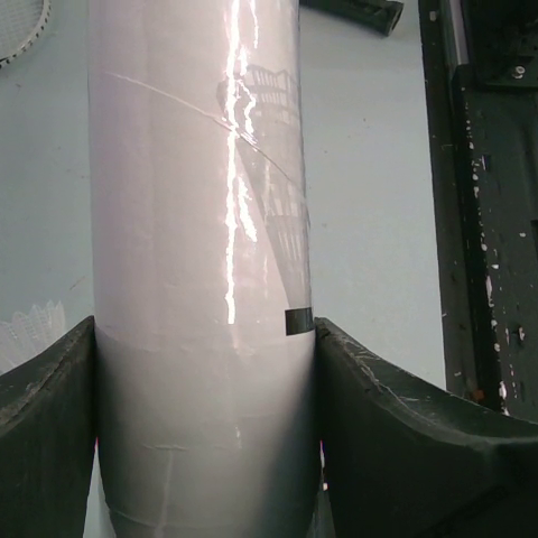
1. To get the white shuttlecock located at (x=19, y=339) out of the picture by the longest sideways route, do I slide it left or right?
right
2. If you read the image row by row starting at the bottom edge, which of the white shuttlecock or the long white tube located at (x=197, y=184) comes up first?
the white shuttlecock
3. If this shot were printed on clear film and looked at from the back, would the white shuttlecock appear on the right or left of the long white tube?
right
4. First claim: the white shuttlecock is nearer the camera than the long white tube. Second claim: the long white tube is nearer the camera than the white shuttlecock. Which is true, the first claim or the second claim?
the second claim
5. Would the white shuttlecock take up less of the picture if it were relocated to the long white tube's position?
no
